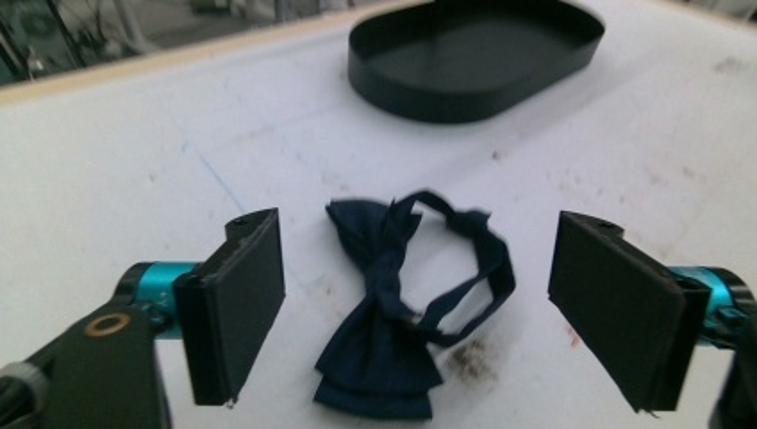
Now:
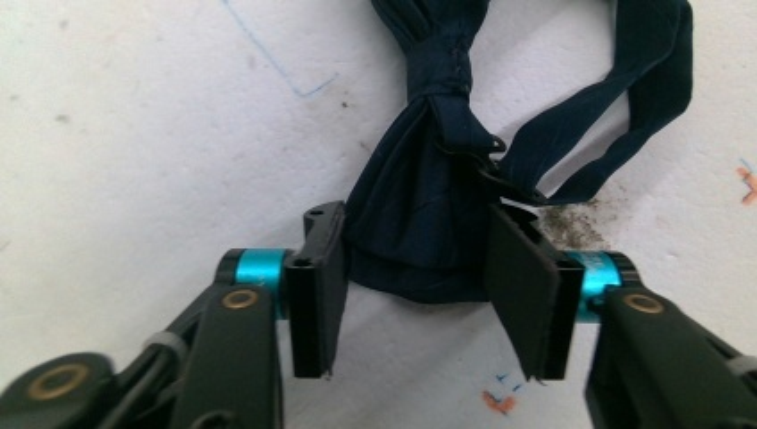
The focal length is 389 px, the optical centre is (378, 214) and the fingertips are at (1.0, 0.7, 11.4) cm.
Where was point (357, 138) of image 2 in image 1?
[336, 310]
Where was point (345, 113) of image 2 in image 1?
[329, 296]
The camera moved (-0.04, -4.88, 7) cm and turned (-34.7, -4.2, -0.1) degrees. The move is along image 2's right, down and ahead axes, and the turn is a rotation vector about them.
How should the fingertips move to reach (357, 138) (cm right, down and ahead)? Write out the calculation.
In image 1: (336, 310)
Lens distortion: small
Without the rotation = (336, 310) rotated by (34.7, 4.2, 0.1) degrees = (365, 66)
Disparity in y = 66 - 138 = -72 px
Pixels from centre = 66 - 214 = -148 px
Depth = (focal length * move down - pixels from centre * move ahead) / disparity = (389 * (-4.88) - (-148) * 7) / (-72) = (-1898.32 - (-1036)) / (-72) = -862.32 / (-72) = 12.0 cm
Right of the camera = (x - centre x) * depth / focal length = (357 - 378) * 12.0 / 389 = -0.6 cm
Down from the camera = (y - centre y) * depth / focal length = (138 - 214) * 12.0 / 389 = -2.3 cm
From the fingertips = (right, down, depth) - fingertips = (-0.6, -2.3, 12.0) - (1.0, 0.7, 11.4) = (-1.6, -3.0, 0.6) cm
If I closed now, would that point be between the fingertips? no
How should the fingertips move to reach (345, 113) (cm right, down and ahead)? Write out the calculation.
In image 1: (329, 296)
Lens distortion: small
Without the rotation = (329, 296) rotated by (34.7, 4.2, 0.1) degrees = (357, 51)
Disparity in y = 51 - 113 = -62 px
Pixels from centre = 51 - 214 = -163 px
Depth = (focal length * move down - pixels from centre * move ahead) / disparity = (389 * (-4.88) - (-163) * 7) / (-62) = (-1898.32 - (-1141)) / (-62) = -757.32 / (-62) = 12.2 cm
Right of the camera = (x - centre x) * depth / focal length = (345 - 378) * 12.2 / 389 = -1.0 cm
Down from the camera = (y - centre y) * depth / focal length = (113 - 214) * 12.2 / 389 = -3.2 cm
From the fingertips = (right, down, depth) - fingertips = (-1.0, -3.2, 12.2) - (1.0, 0.7, 11.4) = (-2.0, -3.9, 0.8) cm
If I closed now, would that point be between the fingertips? no
